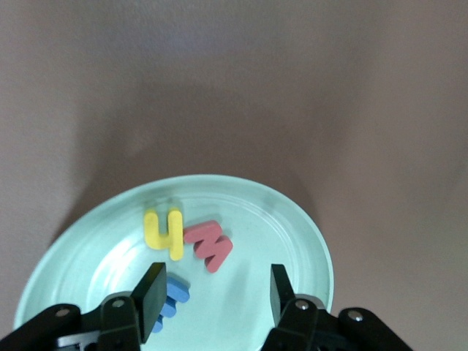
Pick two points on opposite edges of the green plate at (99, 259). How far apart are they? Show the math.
Physical size: about 17.6 cm
Opposite edges: (39, 262), (330, 262)
Size in the image = 330 - 39 = 291 px
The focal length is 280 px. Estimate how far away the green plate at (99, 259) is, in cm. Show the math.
Distance from the camera = focal length * physical size / size in the image = 280 * 17.6 / 291 = 16.9 cm
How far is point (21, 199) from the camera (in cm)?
15.9
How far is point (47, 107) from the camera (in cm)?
15.1
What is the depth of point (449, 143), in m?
0.239
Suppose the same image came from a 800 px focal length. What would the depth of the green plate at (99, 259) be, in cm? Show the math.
Distance from the camera = focal length * physical size / size in the image = 800 * 17.6 / 291 = 48.4 cm
